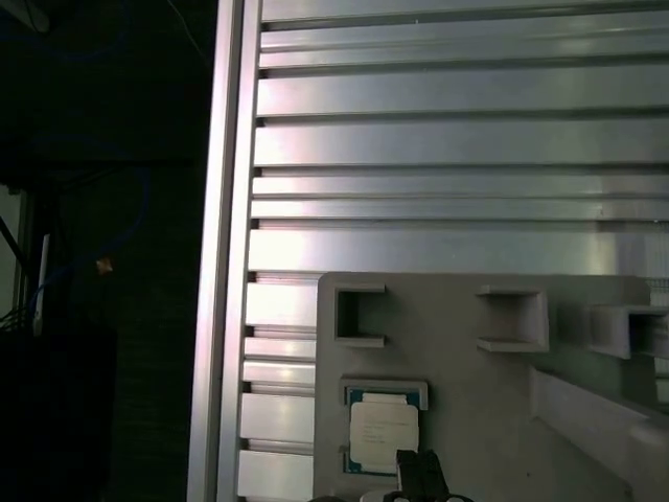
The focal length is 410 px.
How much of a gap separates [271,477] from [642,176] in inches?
12.94

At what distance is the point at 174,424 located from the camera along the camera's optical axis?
113.7cm

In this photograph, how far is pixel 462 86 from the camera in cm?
29.8

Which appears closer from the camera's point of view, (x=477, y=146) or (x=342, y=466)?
(x=342, y=466)

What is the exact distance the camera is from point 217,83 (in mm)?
326

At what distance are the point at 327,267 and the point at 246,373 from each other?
9.7 centimetres

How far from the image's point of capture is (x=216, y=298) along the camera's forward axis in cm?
30.5

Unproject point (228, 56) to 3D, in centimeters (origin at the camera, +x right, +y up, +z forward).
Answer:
(-8.5, 15.8, 32.5)

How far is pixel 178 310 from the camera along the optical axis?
46.14 inches

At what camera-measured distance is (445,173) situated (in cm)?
29.5

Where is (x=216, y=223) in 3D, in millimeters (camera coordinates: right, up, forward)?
(-89, 25, 310)

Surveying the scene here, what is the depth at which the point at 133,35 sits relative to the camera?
4.282 ft

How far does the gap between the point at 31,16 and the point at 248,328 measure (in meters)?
1.62

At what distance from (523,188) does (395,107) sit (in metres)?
0.11

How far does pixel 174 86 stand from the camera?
1.26 metres

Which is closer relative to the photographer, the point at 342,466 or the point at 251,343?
the point at 342,466

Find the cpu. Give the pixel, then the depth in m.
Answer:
(378, 432), 0.262 m

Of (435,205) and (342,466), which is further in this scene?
(435,205)
